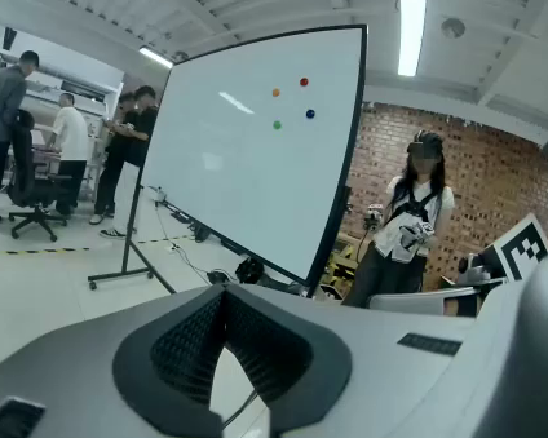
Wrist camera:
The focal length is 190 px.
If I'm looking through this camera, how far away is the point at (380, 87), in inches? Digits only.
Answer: 110
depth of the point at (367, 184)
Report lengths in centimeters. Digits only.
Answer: 347
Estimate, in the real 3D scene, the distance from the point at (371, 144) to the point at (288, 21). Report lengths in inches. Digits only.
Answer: 99
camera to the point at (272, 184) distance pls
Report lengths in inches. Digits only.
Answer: 27
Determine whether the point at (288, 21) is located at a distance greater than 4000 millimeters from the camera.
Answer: No.
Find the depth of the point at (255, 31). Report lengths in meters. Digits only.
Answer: 1.91
